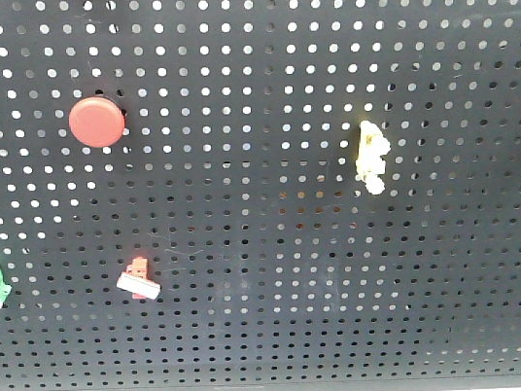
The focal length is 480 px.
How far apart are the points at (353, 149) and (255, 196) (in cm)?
9.0
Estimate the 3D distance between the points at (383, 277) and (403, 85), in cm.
18.7
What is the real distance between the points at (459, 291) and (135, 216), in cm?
31.2
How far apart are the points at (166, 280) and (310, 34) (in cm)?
25.0
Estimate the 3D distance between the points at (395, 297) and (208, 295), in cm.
17.9
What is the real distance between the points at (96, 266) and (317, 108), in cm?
23.7
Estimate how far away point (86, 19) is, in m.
0.33
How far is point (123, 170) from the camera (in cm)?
38.6
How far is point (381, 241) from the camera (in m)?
0.43
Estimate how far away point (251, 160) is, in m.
0.39
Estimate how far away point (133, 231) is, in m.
0.41
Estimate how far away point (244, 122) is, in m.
0.37
